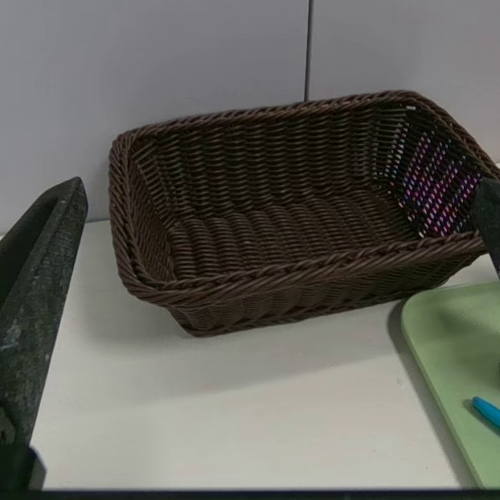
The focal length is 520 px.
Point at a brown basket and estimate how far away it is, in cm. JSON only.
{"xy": [286, 202], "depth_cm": 51.9}
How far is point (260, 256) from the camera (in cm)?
46.6
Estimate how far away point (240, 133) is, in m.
0.47
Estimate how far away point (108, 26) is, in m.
0.40
